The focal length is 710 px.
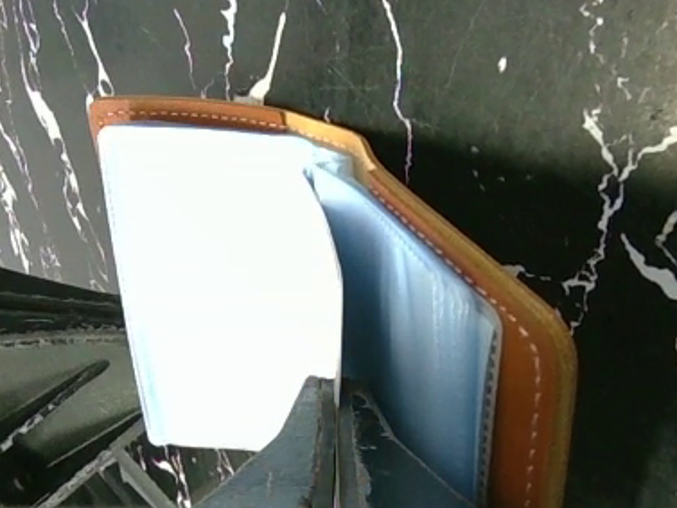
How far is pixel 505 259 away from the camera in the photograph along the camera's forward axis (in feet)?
0.412

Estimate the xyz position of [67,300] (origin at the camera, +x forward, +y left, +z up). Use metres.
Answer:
(0.201, 0.078, -0.014)

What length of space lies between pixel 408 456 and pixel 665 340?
44mm

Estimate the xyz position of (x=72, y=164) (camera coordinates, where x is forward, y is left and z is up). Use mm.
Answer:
(271, 101, 34)

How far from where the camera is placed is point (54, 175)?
0.291m

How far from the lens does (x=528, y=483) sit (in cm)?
10.6

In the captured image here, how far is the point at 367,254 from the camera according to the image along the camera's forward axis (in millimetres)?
134

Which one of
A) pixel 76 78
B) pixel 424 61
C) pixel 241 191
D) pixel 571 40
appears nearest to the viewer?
pixel 571 40

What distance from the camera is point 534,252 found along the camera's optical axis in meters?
0.120

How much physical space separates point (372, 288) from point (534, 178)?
0.037 m

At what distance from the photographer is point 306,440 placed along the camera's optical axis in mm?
104

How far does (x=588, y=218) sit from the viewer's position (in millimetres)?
110

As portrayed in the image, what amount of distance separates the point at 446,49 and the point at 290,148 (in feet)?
0.153

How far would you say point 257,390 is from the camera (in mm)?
179

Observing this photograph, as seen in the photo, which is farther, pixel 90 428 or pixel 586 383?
pixel 90 428

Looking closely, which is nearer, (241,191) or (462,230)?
(462,230)

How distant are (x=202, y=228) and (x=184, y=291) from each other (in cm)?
1.8

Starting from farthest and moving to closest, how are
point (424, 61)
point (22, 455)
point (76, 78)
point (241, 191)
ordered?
1. point (76, 78)
2. point (22, 455)
3. point (241, 191)
4. point (424, 61)

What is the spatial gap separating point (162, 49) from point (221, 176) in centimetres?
5.1

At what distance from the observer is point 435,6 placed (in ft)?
0.393

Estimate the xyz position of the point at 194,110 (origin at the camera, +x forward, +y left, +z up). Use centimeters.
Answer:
(17.0, 3.4, 3.4)

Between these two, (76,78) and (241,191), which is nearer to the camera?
(241,191)

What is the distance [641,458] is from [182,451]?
21.8 cm
